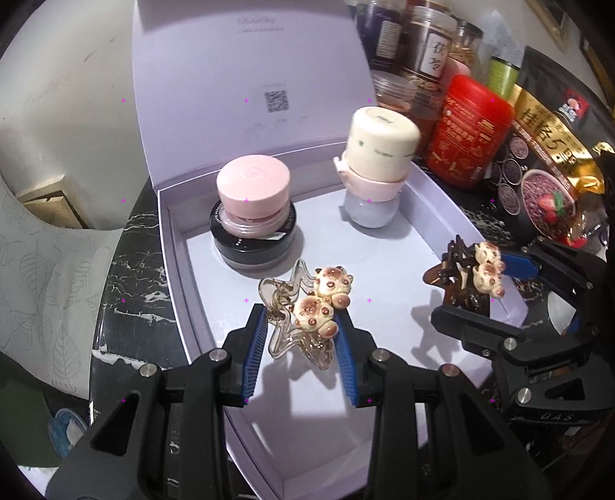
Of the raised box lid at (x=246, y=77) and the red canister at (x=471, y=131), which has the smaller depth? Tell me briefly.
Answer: The raised box lid, I think.
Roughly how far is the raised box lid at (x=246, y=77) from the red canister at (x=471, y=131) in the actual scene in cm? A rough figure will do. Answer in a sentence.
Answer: The distance is about 26cm.
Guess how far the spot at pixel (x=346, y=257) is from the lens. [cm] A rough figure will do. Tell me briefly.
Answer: Close to 20cm.
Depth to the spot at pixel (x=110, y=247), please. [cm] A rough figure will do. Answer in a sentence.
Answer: The depth is 49cm.
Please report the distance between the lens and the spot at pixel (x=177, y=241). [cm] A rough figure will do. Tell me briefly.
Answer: Looks like 17cm.
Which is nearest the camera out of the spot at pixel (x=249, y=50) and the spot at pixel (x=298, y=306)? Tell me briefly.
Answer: Looks like the spot at pixel (x=298, y=306).
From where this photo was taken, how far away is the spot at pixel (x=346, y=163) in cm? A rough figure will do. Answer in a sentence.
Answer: The depth is 18cm.
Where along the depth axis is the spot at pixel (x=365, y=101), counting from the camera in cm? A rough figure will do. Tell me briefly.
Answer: Estimated at 20cm.
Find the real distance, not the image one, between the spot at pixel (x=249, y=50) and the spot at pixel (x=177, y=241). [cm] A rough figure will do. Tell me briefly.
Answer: Roughly 17cm in a straight line.
